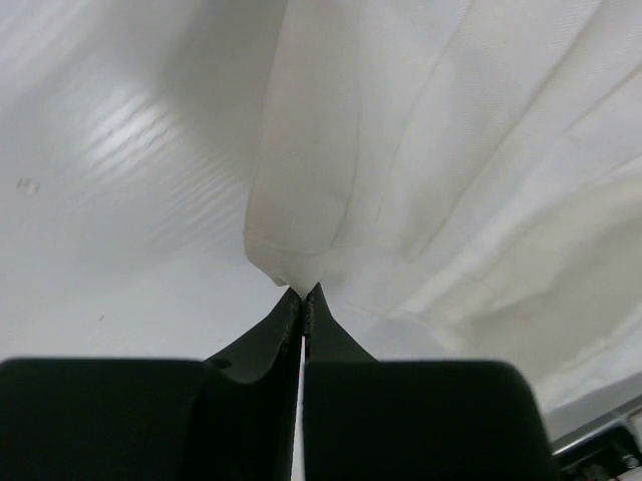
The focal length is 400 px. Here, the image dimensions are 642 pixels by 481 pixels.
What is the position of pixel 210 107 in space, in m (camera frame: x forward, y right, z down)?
(0.156, -0.044, -0.054)

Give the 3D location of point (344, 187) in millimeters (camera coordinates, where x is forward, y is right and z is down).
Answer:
(185, 11, -27)

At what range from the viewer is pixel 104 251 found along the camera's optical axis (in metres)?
0.179

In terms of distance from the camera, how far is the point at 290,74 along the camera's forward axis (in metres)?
0.156

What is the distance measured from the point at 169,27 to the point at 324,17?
0.057 metres

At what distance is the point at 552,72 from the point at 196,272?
0.622 feet

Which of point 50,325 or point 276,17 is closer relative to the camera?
point 276,17

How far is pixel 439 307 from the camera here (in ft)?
0.764

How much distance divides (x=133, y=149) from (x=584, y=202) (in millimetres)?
227

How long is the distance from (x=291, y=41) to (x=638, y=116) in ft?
0.566

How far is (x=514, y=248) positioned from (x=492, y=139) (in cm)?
6.8

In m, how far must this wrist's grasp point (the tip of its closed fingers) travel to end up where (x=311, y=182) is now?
0.055

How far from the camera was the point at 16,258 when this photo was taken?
6.82 inches

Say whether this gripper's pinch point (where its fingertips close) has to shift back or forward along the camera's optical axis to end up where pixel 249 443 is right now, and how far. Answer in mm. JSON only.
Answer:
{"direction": "back", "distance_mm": 95}

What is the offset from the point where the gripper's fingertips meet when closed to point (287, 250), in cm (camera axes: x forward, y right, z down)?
(4.7, -1.1, -1.4)

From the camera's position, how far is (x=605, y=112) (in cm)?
18.9

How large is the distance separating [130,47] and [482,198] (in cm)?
17.0

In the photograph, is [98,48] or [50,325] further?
[50,325]

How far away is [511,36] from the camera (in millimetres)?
164

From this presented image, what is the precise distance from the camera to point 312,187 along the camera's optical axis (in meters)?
0.183

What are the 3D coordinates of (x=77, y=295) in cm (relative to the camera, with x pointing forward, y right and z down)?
(18.8, -11.7, 2.4)

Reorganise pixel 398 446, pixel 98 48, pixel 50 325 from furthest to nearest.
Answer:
pixel 50 325, pixel 98 48, pixel 398 446

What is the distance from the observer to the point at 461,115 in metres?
0.178

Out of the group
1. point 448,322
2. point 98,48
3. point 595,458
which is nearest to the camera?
point 98,48

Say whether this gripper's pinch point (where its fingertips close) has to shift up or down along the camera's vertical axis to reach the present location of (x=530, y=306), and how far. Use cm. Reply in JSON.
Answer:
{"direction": "down", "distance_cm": 2.2}

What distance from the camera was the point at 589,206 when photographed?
21.5 cm
